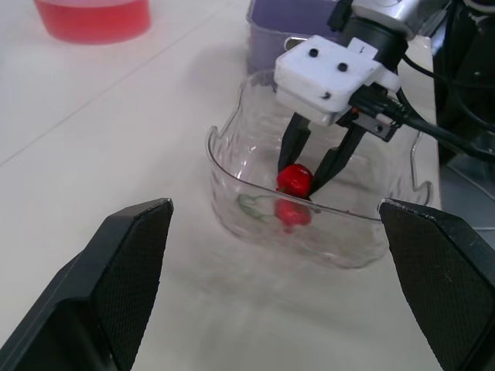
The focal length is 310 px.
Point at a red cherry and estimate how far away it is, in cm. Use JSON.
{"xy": [295, 179], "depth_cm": 25.8}
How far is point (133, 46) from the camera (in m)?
0.461
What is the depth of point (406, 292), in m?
0.084
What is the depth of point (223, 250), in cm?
23.1
